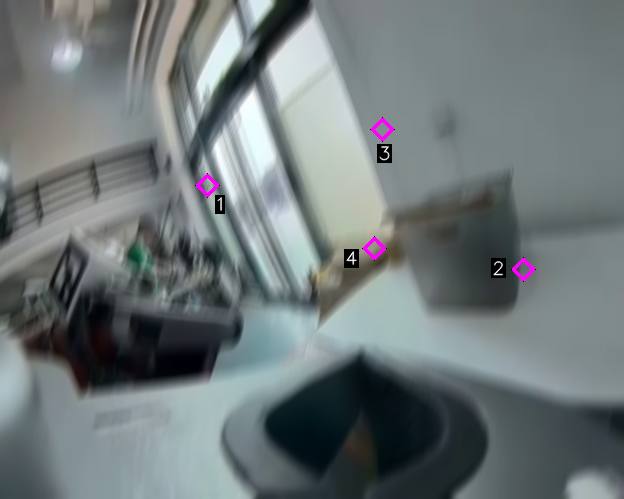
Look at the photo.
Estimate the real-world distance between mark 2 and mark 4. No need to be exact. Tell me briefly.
approx 63 cm
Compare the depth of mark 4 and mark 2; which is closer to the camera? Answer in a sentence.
Mark 2 is closest.
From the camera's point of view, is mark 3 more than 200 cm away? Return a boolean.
False
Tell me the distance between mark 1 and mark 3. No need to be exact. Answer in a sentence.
That's roughly 326 cm.
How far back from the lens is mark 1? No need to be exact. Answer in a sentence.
The camera is 341 cm from mark 1.
